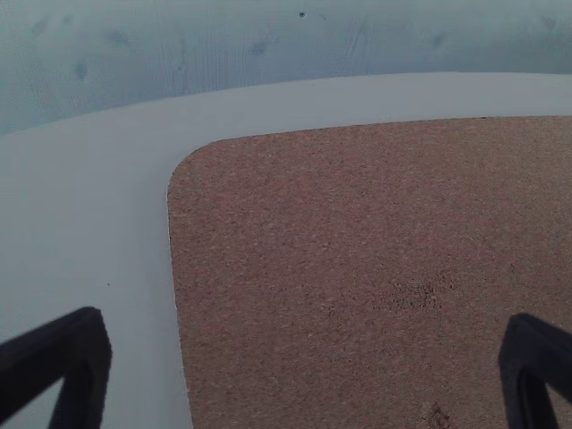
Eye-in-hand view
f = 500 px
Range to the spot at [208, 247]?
Its depth is about 26.5 cm.
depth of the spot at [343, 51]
It's about 67.1 cm away.
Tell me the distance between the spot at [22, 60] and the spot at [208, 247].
Somewhere around 49.5 cm.
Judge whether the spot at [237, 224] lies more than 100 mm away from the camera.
Yes
